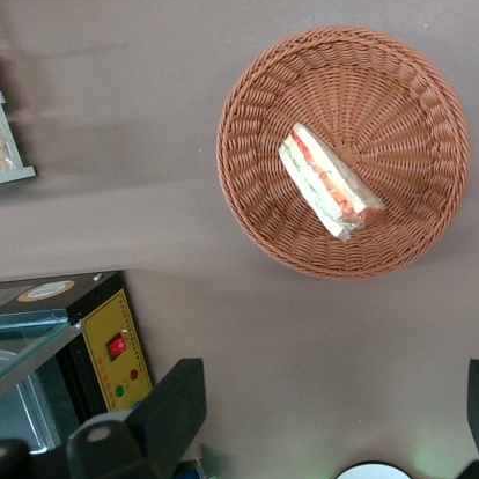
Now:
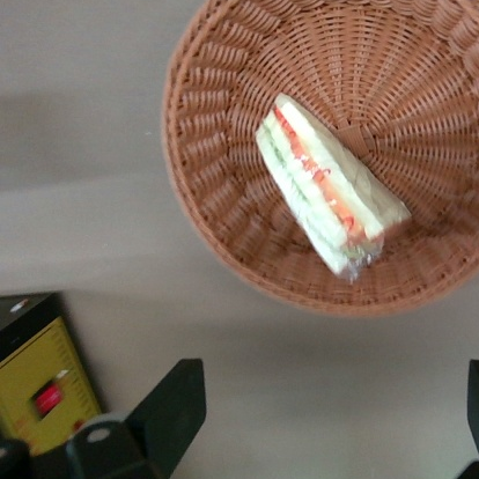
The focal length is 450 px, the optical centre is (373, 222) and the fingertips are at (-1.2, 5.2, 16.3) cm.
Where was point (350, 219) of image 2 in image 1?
[344, 201]
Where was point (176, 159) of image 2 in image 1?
[224, 166]
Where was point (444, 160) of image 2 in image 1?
[409, 169]
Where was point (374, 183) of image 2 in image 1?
[360, 183]
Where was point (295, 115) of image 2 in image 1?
[307, 136]
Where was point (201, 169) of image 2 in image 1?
[240, 174]
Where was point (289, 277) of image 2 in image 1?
[299, 252]
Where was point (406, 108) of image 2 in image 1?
[382, 133]
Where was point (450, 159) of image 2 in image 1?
[413, 168]
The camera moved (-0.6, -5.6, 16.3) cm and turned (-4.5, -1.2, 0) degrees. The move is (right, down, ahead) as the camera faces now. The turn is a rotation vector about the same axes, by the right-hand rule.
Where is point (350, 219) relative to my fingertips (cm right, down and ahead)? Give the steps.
In image 1: (344, 201)
Lens distortion: small
Without the rotation = (344, 201) rotated by (4.5, 1.2, 0) degrees = (353, 165)
Parallax in y = 165 - 219 = -54 px
Pixels from centre = 165 - 222 = -57 px
Depth = (focal length × move down - pixels from centre × move ahead) / parallax = (450 × (-5.6) - (-57) × 16.3) / (-54) = (-2520 - (-929.1)) / (-54) = -1590.9 / (-54) = 29.5 cm
Right of the camera = (x - centre x) × depth / focal length = (350 - 373) × 29.5 / 450 = -1.5 cm
Down from the camera = (y - centre y) × depth / focal length = (219 - 222) × 29.5 / 450 = -0.2 cm
Offset = (right, down, depth) - fingertips = (-1.5, -0.2, 29.5) - (-1.2, 5.2, 16.3) = (-0.3, -5.4, 13.2) cm
Would closing now pinch that exact spot? no
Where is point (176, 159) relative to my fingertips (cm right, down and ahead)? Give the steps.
In image 1: (224, 166)
Lens distortion: small
Without the rotation = (224, 166) rotated by (4.5, 1.2, 0) degrees = (233, 130)
Parallax in x = 233 - 176 = 57 px
Pixels from centre = 233 - 373 = -140 px
Depth = (focal length × move right - pixels from centre × move ahead) / parallax = (450 × (-0.6) - (-140) × 16.3) / 57 = (-270 - (-2282)) / 57 = 2012 / 57 = 35.3 cm
Right of the camera ≈ -15.6 cm
Down from the camera ≈ -5.0 cm
Offset = (right, down, depth) - fingertips = (-15.6, -5.0, 35.3) - (-1.2, 5.2, 16.3) = (-14.4, -10.2, 19.0) cm
Would closing now pinch that exact spot? no
